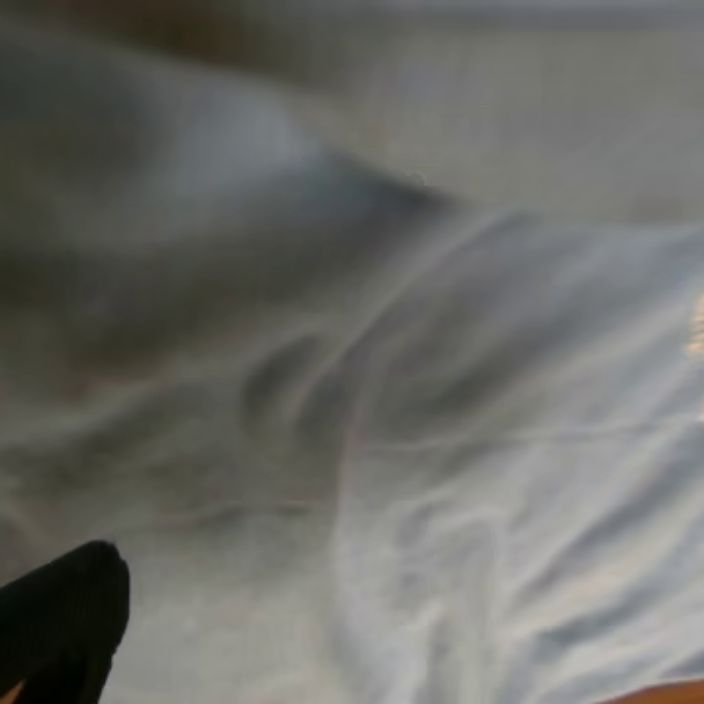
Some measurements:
The cloth at pixel column 429, row 419 sits 2.1 in from the gripper's fingertips.
